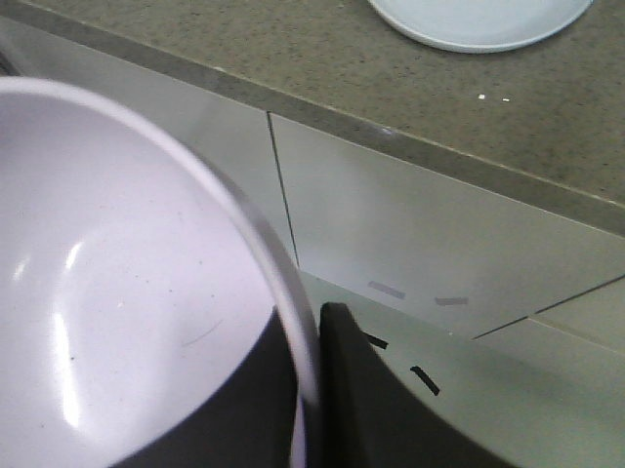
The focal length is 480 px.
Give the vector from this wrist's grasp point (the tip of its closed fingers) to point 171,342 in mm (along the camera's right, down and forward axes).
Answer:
(-43, 8, 29)

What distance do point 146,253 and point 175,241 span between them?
1.1 centimetres

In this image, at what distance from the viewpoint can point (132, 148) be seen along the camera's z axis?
130mm

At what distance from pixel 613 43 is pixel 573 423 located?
912mm

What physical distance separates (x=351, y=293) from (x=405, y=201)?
0.61m

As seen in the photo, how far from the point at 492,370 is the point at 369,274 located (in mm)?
429

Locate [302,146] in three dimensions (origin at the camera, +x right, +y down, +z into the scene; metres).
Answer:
(-0.009, -0.080, 0.534)

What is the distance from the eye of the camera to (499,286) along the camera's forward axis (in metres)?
0.67

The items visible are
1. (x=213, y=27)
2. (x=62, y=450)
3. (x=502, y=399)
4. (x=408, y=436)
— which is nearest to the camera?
(x=408, y=436)

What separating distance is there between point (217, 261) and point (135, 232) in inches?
1.09

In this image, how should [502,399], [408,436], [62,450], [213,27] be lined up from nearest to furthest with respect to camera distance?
1. [408,436]
2. [62,450]
3. [213,27]
4. [502,399]

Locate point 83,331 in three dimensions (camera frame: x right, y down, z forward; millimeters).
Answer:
(-71, 35, 152)

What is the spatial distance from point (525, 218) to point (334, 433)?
0.43 metres

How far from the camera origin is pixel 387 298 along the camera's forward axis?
3.354 ft

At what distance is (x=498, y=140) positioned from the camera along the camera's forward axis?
0.41 m

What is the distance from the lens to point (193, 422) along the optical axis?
0.225 feet

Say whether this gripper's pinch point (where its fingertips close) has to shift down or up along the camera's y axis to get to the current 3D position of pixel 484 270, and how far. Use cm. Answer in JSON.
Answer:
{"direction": "down", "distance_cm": 3.8}

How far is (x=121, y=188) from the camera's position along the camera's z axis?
14.1 cm

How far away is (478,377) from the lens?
3.595ft

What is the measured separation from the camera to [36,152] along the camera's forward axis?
12.9cm

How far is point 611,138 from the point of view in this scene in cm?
40.1

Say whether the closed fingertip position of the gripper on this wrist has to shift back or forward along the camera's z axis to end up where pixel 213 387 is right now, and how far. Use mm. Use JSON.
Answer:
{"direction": "forward", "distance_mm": 25}

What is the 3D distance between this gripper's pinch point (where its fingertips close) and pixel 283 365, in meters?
0.04

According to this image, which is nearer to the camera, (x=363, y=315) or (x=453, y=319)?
(x=453, y=319)

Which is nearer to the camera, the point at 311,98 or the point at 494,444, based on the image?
the point at 311,98

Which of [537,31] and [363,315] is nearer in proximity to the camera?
[537,31]

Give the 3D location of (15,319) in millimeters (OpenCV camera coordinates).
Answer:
(-89, 30, 148)
